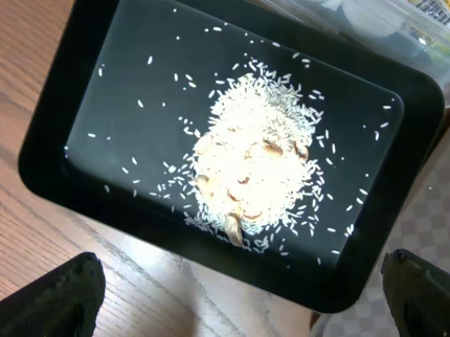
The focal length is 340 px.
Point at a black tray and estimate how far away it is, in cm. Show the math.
Position in the image: (143, 6)
Edge pixels: (53, 63), (401, 205)
Size in pixels = sqrt((401 - 53)^2 + (205 - 63)^2) = 376 px
True size ≈ 27.5 cm
Distance = focal length * true size / size in pixels = 340 * 27.5 / 376 = 24.9 cm
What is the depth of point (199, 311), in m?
0.295
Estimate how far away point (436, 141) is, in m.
0.276
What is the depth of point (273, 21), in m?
0.254
